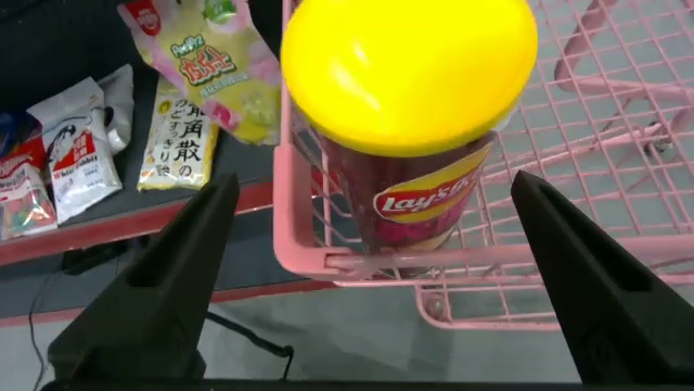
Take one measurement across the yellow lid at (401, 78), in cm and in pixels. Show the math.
Physical span ≈ 6.2 cm
Endpoints: (285, 78), (527, 78)
Span in the image = 527 - 285 = 242 px
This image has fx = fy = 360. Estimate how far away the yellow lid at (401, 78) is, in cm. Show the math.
Depth = focal length · physical span / span in the image = 360 · 6.2 / 242 = 9.2 cm
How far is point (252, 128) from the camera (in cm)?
46.8
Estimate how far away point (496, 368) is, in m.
0.728
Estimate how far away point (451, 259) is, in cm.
17.2
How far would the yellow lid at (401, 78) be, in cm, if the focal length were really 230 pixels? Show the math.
Depth = focal length · physical span / span in the image = 230 · 6.2 / 242 = 5.9 cm
